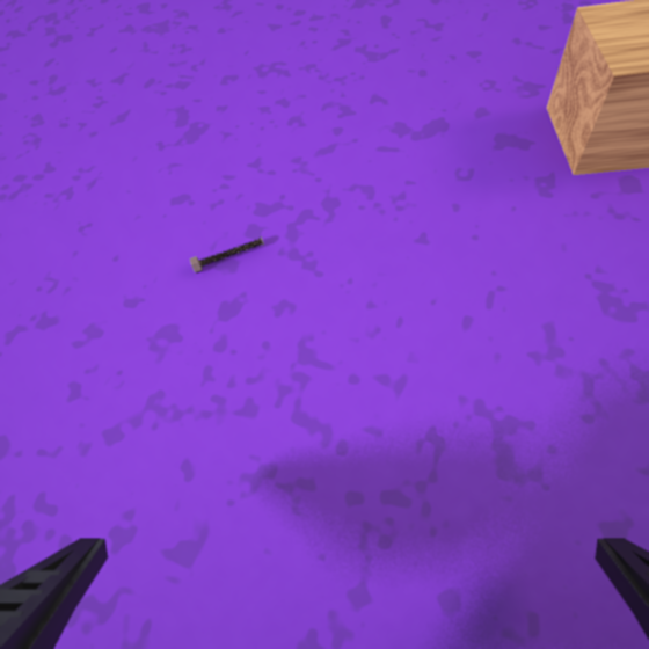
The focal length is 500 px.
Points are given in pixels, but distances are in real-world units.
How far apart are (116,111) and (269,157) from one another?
7.6 cm

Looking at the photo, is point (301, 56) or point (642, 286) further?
point (301, 56)

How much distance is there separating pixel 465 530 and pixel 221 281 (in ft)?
0.323

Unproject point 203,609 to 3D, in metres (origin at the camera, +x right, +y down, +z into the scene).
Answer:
(-0.027, 0.063, 0.111)

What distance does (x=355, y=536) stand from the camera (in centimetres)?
11.5

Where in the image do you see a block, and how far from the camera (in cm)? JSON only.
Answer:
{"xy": [604, 89], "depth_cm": 14.0}

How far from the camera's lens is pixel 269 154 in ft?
0.607

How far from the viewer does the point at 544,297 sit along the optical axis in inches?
5.58

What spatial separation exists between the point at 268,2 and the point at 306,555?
0.801 ft

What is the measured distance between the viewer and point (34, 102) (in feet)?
0.720

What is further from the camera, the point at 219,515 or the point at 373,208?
the point at 373,208

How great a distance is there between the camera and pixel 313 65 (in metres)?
0.211

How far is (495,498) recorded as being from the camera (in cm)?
11.6

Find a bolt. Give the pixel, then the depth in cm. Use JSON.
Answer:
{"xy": [223, 254], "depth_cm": 15.9}

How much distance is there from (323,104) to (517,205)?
0.087 meters

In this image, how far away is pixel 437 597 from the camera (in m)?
0.107

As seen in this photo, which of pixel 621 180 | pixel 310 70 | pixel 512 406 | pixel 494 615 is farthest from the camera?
pixel 310 70

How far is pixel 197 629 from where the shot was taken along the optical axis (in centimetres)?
10.9

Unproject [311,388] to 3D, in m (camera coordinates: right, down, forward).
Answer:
(-0.004, 0.017, 0.135)
